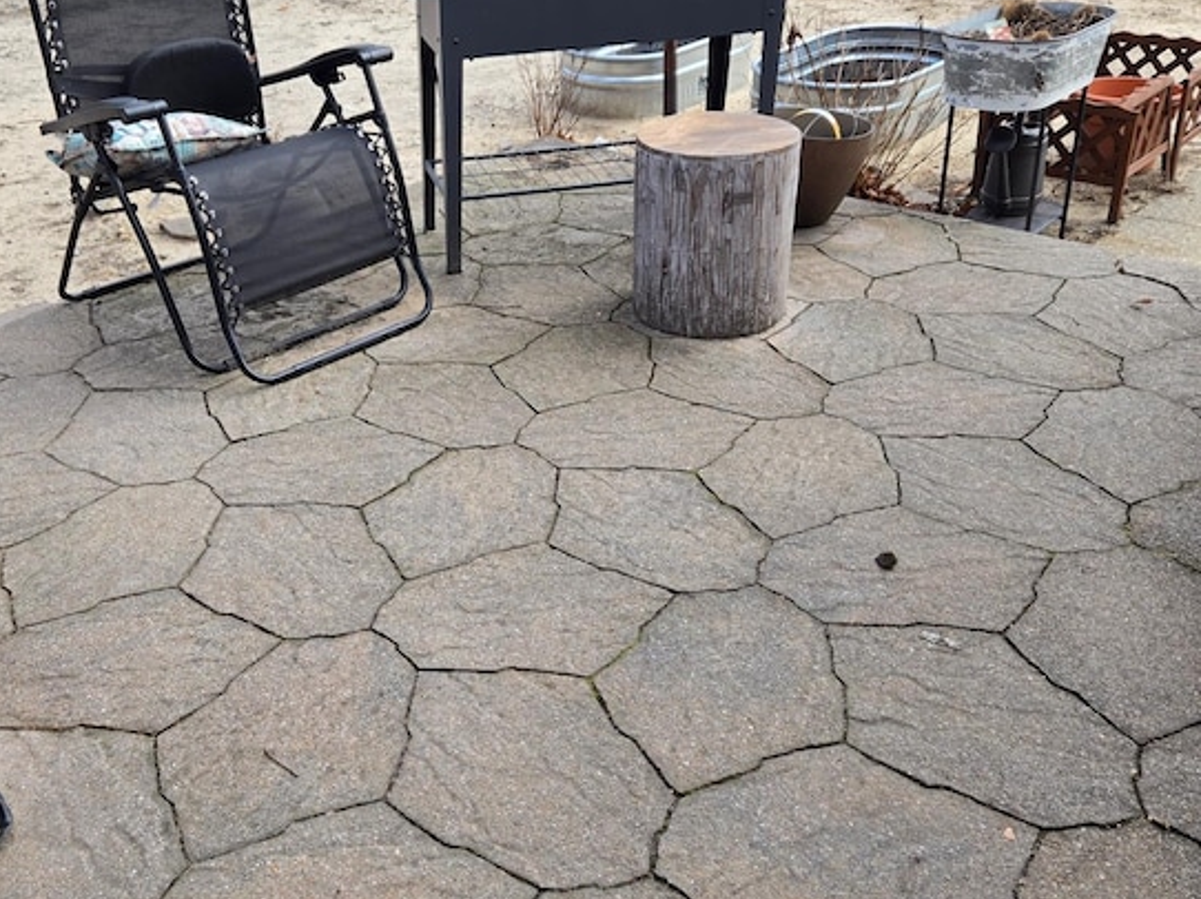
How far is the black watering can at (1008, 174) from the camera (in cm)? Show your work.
Endpoints: (1021, 118), (1008, 218)
Real span ≈ 35.2 cm
Span in pixels = √((1021 - 1008)² + (218 - 118)²) = 101 px
Focal length ≈ 1260 px
Depth = focal length · real span / span in pixels = 1260 · 35.2 / 101 = 439.1 cm
